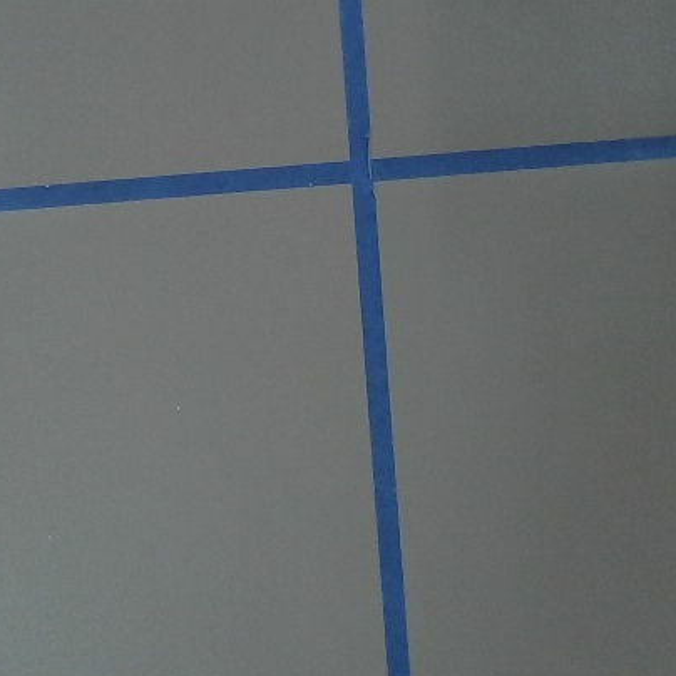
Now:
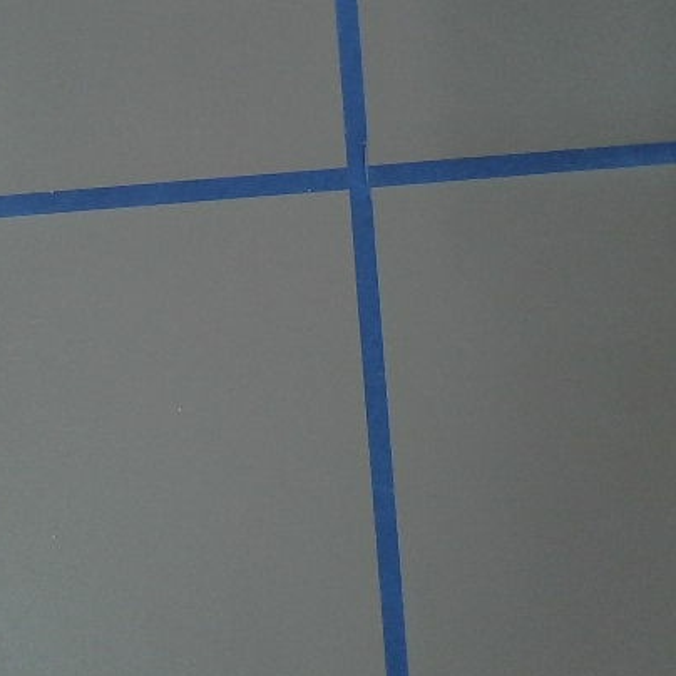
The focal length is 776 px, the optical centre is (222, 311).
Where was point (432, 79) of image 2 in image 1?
[436, 70]
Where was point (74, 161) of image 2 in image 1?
[70, 154]
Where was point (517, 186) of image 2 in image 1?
[523, 180]
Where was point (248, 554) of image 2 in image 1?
[248, 555]
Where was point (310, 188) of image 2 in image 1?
[311, 181]
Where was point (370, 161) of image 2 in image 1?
[373, 154]
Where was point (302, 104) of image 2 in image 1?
[303, 96]
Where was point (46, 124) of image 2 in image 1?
[40, 116]
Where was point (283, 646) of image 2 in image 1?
[284, 647]
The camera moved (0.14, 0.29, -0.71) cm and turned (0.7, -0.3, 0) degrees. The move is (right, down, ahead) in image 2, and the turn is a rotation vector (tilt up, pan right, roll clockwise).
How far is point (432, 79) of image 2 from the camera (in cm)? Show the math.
Match in image 1: (436, 70)
Lens distortion: small
Without the rotation = (436, 70) rotated by (-0.7, 0.3, 0) degrees = (440, 80)
Disparity in x = 440 - 432 = 8 px, too small to triangulate
Depth: about 34.7 cm
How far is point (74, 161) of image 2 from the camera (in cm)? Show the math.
Match in image 1: (70, 154)
Lens distortion: small
Without the rotation = (70, 154) rotated by (-0.7, 0.3, 0) degrees = (75, 164)
Disparity in y = 164 - 161 = 3 px, too small to triangulate
Depth: about 35.1 cm
